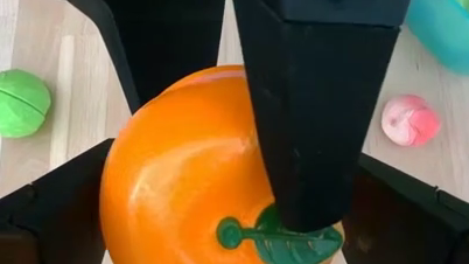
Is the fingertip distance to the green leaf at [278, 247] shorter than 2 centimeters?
no
